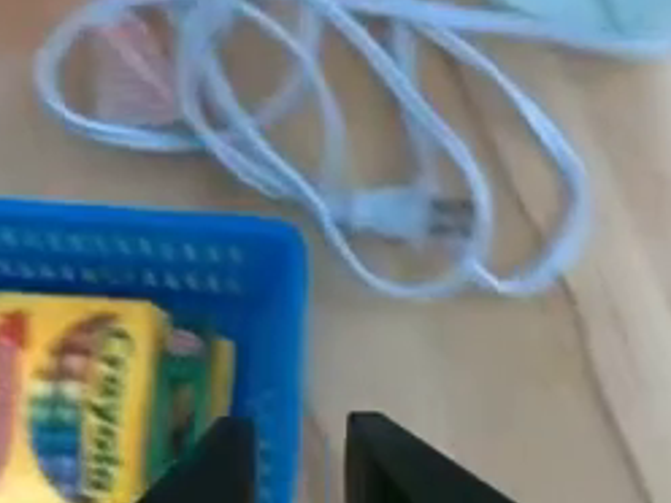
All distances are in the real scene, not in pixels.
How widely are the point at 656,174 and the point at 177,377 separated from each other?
0.192m

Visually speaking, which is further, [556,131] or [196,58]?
[556,131]

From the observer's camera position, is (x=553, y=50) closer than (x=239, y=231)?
No

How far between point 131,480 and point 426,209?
0.133 metres

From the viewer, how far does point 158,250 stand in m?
0.262

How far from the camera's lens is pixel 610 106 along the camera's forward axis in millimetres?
346

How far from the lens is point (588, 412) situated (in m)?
0.314

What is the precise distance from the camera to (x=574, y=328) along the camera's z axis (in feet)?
1.054

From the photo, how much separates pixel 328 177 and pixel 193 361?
8.5 cm

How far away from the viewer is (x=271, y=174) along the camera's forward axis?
309 millimetres

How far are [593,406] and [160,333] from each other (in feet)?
0.499

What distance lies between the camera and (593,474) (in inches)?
12.13

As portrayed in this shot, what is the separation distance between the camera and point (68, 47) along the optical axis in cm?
32.8

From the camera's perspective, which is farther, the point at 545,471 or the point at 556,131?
the point at 556,131

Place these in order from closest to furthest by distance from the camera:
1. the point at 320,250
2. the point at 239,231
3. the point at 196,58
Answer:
1. the point at 239,231
2. the point at 196,58
3. the point at 320,250

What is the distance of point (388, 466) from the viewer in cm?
8.8

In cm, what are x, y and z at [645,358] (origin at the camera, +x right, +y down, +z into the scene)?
(10.8, 3.8, 32.2)

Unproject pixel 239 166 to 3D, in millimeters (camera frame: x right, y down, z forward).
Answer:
(-34, -29, 307)

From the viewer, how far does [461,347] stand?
12.38 inches

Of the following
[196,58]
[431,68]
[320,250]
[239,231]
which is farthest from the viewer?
[431,68]

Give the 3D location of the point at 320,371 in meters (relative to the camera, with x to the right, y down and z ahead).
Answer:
(-0.006, 0.042, 0.306)

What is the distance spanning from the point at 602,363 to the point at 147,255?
0.537 feet

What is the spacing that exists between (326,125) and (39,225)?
0.385ft
